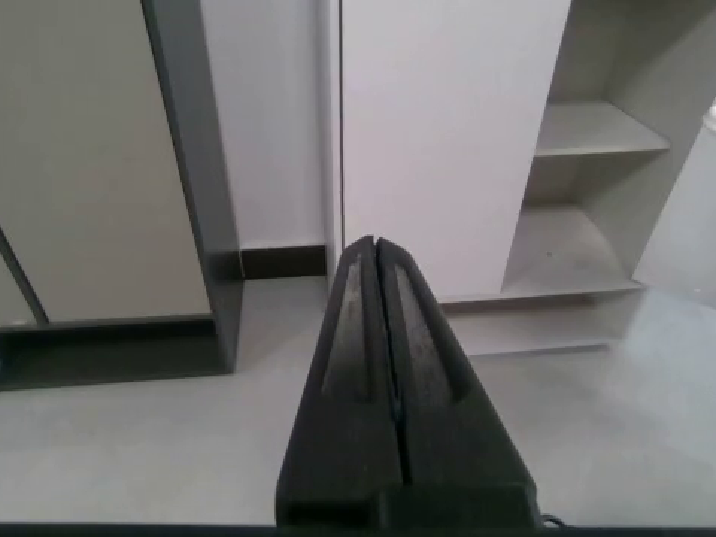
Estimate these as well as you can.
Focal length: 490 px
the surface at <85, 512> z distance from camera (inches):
23.0
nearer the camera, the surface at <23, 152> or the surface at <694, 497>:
surface at <23, 152>
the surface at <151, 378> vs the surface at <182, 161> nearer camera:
surface at <182, 161>
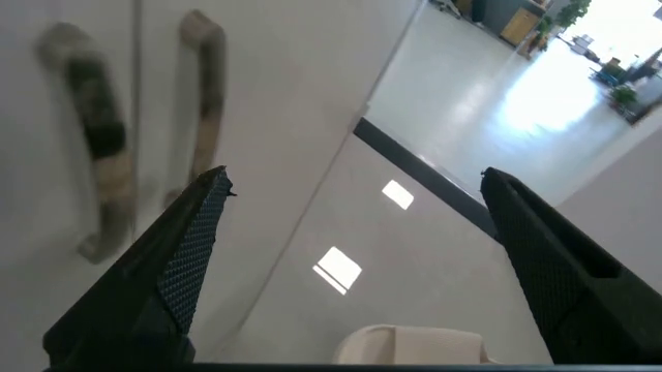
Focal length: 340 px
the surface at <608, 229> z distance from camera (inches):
40.9
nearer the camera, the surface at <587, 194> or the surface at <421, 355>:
surface at <421, 355>
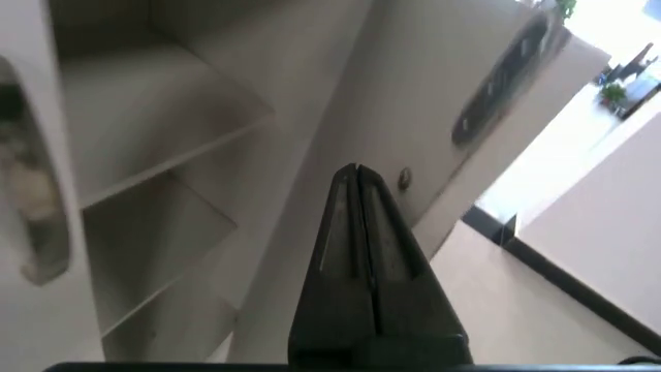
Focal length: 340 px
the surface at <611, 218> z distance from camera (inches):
39.8
